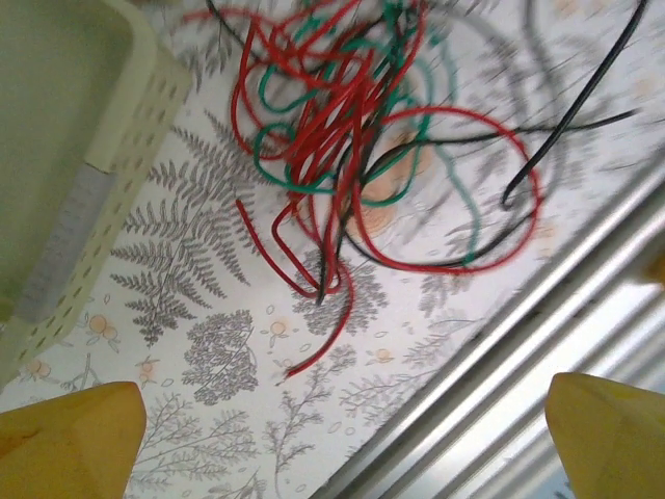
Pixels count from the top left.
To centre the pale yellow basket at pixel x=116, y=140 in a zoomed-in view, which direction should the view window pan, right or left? left
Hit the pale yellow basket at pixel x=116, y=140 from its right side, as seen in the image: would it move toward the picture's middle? no
